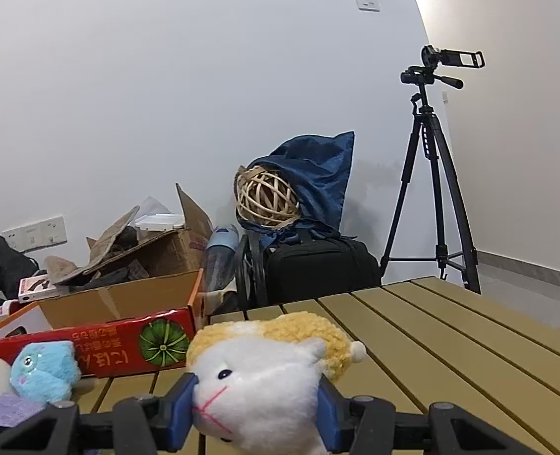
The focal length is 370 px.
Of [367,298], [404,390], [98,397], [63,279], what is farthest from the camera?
[63,279]

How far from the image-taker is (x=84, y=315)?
59.0 cm

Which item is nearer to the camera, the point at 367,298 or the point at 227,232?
the point at 367,298

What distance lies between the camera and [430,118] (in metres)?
0.947

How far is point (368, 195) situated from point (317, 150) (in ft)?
1.072

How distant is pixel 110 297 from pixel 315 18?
1166 millimetres

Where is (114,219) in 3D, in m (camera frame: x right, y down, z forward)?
(-0.535, -0.042, 1.122)

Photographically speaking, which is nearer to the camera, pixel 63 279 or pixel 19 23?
pixel 63 279

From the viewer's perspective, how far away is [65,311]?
23.00 inches

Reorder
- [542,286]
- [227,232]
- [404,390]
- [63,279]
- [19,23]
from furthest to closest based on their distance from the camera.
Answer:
[542,286], [19,23], [227,232], [63,279], [404,390]

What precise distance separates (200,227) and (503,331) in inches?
27.96

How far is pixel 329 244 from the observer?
87.9cm

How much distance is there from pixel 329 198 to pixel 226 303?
480mm

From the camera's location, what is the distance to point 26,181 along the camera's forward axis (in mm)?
1057

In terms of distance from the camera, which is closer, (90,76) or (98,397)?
(98,397)

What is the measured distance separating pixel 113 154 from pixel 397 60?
3.496ft

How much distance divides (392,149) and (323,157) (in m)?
0.383

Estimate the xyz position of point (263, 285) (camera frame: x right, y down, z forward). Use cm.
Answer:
(-2.8, 9.5, 60.8)

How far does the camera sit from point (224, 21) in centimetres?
114.8

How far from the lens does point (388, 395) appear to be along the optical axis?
286mm

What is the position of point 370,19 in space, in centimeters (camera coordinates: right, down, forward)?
(35.3, -81.6, 123.6)

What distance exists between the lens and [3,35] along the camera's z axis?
3.247 ft

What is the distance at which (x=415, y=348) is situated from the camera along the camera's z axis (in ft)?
1.211
